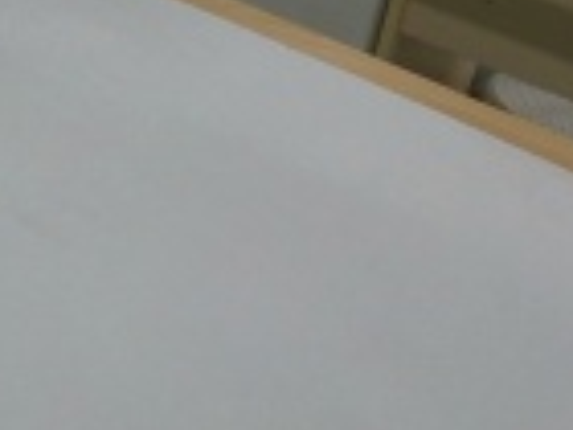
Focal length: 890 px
### Which object has the greater depth, pixel 464,30 or pixel 14,382?
pixel 464,30

### How far off is pixel 562,305 from pixel 239,194 (mm)?
117

### please estimate depth for pixel 128,260
Give it in mm.
266

### Say the depth of pixel 210,301. Give it in mm.
258

### Find the distance between pixel 239,194 and the camera. Give it in mm.
315

### What's the camera's distance to pixel 562,305 (mm)?
298

### How far away does pixel 63,202 sit from the point where this was shot (mm)?
286

